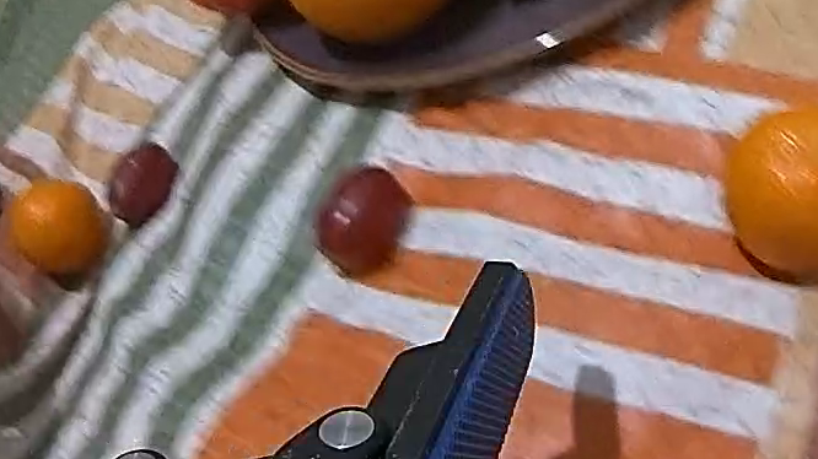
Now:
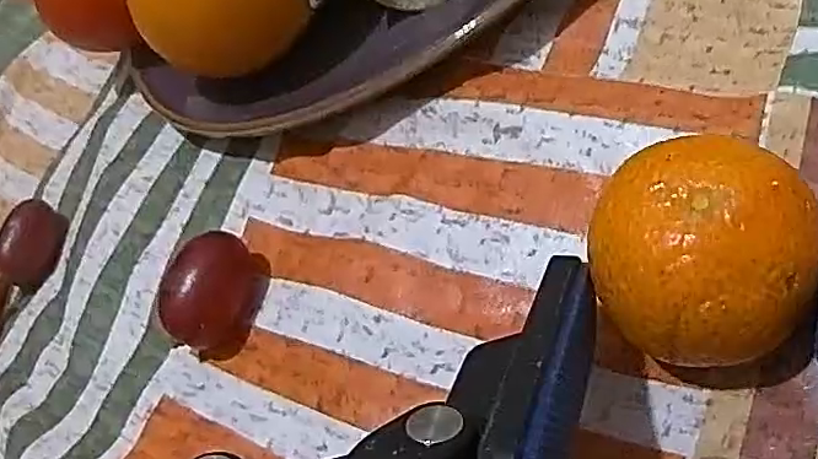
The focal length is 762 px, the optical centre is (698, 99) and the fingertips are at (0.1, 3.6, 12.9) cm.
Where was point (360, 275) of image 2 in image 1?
[510, 203]
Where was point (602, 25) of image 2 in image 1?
[704, 18]
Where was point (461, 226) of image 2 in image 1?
[599, 165]
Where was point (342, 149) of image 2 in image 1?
[478, 104]
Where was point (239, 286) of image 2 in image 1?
[392, 213]
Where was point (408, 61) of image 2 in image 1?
[547, 36]
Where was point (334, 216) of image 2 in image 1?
[476, 158]
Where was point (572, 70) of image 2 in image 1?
[683, 51]
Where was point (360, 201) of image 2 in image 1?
[503, 146]
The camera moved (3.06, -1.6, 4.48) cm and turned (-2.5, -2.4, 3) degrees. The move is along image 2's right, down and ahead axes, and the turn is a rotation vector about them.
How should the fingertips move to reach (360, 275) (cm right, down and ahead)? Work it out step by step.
Match in image 1: (510, 203)
Lens distortion: too large to triangulate
Depth by eye ≈ 14.0 cm
Right of the camera ≈ -6.8 cm
Down from the camera ≈ 3.6 cm
From the fingertips = (right, down, depth) - fingertips = (-6.8, 3.6, 14.0) - (0.1, 3.6, 12.9) = (-6.9, 0.0, 1.1) cm
Between the fingers? no
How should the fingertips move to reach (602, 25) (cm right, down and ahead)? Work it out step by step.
Match in image 1: (704, 18)
Lens distortion: small
With the camera's turn undone = (704, 18) rotated by (2.5, 2.4, -3) degrees = (731, -17)
Shift in x = 731 - 602 = 129 px
Pixels from centre = 731 - 698 = 33 px
Depth = (focal length × move right - pixels from centre × move ahead) / shift = (762 × 3.06 - 33 × 4.48) / 129 = (2331.72 - 147.84) / 129 = 2183.88 / 129 = 16.9 cm
Right of the camera = (x - centre x) × depth / focal length = (602 - 698) × 16.9 / 762 = -2.1 cm
Down from the camera = (y - centre y) × depth / focal length = (25 - 99) × 16.9 / 762 = -1.6 cm
From the fingertips = (right, down, depth) - fingertips = (-2.1, -1.6, 16.9) - (0.1, 3.6, 12.9) = (-2.2, -5.2, 4.0) cm
Between the fingers? no
